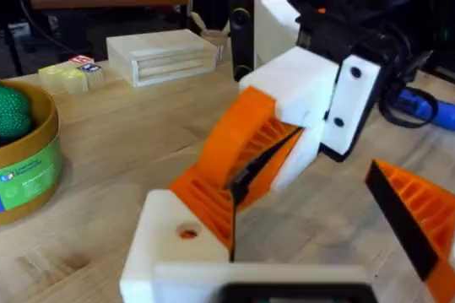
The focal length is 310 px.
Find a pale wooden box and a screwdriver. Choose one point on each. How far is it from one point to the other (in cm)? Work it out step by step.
Pale wooden box: pixel (164, 56), depth ≈ 59.5 cm
Screwdriver: pixel (454, 118), depth ≈ 57.5 cm
Difference across the image ≈ 56.1 cm
Depth difference = 59.5 - 57.5 = 2.0 cm
Distance = sqrt(difference across the image^2 + depth difference^2) = sqrt(56.1^2 + 2.0^2) = 56.1 cm
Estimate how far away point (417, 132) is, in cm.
57.3
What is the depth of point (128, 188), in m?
0.375
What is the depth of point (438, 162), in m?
0.508
